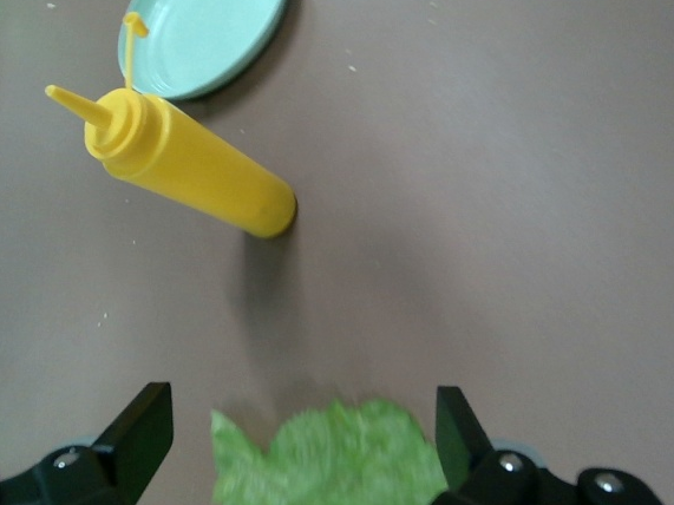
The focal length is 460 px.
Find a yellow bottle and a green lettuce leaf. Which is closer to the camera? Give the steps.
Yellow bottle: at (148, 144), depth ~ 22.2 cm
Green lettuce leaf: at (339, 458), depth ~ 26.7 cm
Depths: 22.2 < 26.7
Closer: yellow bottle
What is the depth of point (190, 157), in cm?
24.5
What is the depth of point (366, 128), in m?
0.339
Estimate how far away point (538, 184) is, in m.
0.275
